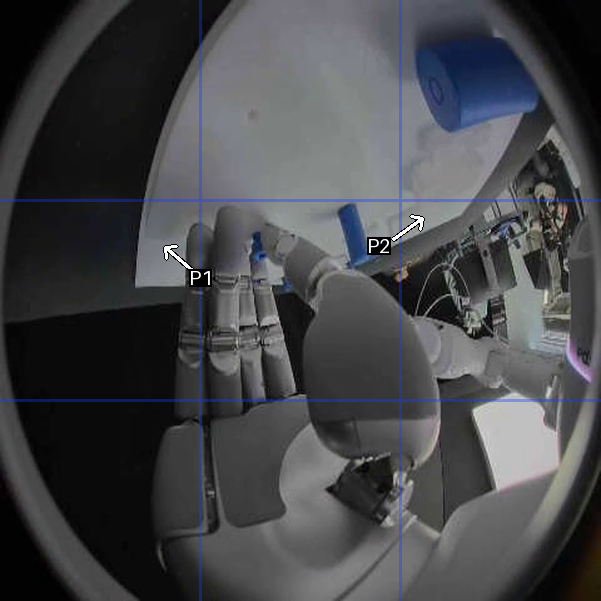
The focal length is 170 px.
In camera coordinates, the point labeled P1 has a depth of 3.9 inches.
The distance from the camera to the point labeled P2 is 7.9 inches.
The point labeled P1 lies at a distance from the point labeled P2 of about 12.3 inches.
